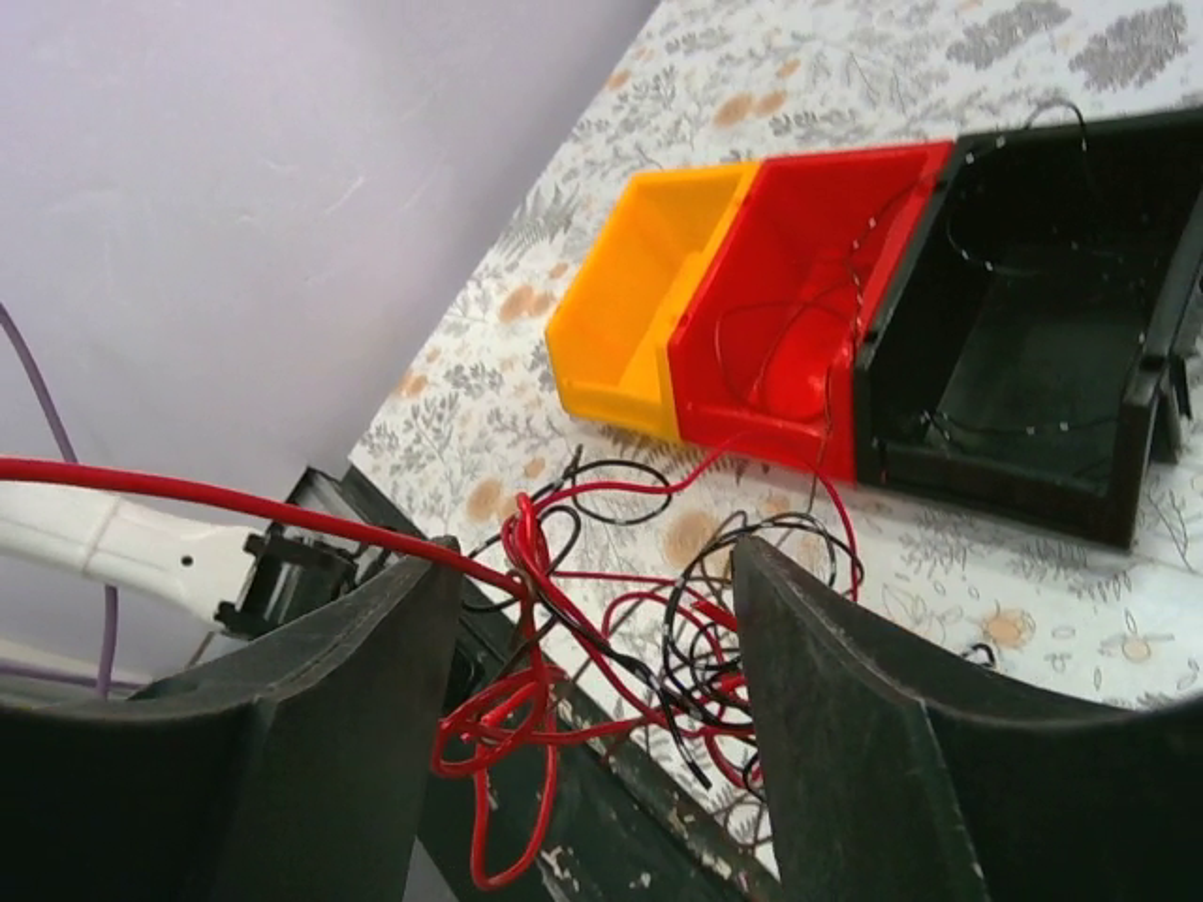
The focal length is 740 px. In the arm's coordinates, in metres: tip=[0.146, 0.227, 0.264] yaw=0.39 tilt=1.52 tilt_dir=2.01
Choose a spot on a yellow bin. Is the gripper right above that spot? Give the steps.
Yellow bin: pixel (611, 327)
Spot straight below the gripper: (961, 783)
Error right in the image ≈ -0.151 m
Error up in the image ≈ 0.331 m
Image right, in the arm's axes = (cos(yaw), sin(yaw)) = (cos(0.39), sin(0.39)) = (0.925, 0.380)
Image up, in the arm's axes = (-sin(yaw), cos(yaw)) = (-0.380, 0.925)
Move = error right × image right + error up × image up = -0.151 × (0.925, 0.380) + 0.331 × (-0.380, 0.925) = (-0.265, 0.249) m
Goal = tip + move = (0.146, 0.227) + (-0.265, 0.249) = (-0.119, 0.476) m
Distance to move = √((-0.265)² + 0.249²) = 0.364 m
Lined up (within 0.02 m)? 0.364 ≥ 0.02, so no
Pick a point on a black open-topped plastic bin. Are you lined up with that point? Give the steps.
Black open-topped plastic bin: pixel (1021, 374)
Spot straight below the gripper: (961, 783)
Error right in the image ≈ 0.081 m
Error up in the image ≈ 0.182 m
Image right, in the arm's axes = (cos(yaw), sin(yaw)) = (cos(0.39), sin(0.39)) = (0.925, 0.380)
Image up, in the arm's axes = (-sin(yaw), cos(yaw)) = (-0.380, 0.925)
Move = error right × image right + error up × image up = 0.081 × (0.925, 0.380) + 0.182 × (-0.380, 0.925) = (0.006, 0.199) m
Goal = tip + move = (0.146, 0.227) + (0.006, 0.199) = (0.152, 0.426) m
Distance to move = √(0.006² + 0.199²) = 0.199 m
Lined up (within 0.02 m)? 0.199 ≥ 0.02, so no
